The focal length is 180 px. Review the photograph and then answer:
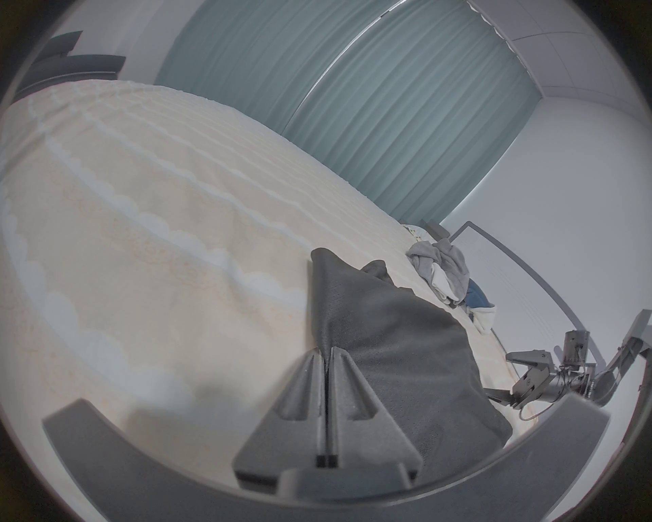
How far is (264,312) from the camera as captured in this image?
9.6cm

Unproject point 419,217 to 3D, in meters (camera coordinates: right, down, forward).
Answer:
(0.942, -0.439, 1.598)

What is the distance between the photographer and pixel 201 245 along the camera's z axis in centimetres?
9.7

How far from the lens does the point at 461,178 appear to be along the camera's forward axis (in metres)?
1.32

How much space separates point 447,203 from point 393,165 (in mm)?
692

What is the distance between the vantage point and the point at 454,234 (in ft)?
4.38

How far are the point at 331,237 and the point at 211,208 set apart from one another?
149 millimetres

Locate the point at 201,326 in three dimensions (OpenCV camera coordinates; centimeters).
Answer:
(-5.7, 3.0, 6.8)

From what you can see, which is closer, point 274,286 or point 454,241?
point 274,286

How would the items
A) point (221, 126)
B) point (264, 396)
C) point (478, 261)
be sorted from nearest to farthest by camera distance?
1. point (264, 396)
2. point (221, 126)
3. point (478, 261)

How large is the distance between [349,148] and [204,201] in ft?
4.82

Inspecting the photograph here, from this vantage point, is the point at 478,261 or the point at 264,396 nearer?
the point at 264,396

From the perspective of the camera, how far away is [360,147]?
4.151 ft

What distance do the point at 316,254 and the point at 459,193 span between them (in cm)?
195.2

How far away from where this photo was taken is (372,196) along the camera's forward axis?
4.884ft

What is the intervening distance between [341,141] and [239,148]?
1264 mm

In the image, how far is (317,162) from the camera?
0.89m

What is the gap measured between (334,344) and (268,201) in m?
0.17

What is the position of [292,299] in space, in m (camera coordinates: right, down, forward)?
(-0.022, 0.025, 0.116)

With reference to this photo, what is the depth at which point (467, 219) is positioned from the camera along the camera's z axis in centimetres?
130.3

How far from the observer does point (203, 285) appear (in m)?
0.08

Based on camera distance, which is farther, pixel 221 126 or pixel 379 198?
pixel 379 198

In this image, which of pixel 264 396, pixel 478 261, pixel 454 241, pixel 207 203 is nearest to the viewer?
pixel 264 396
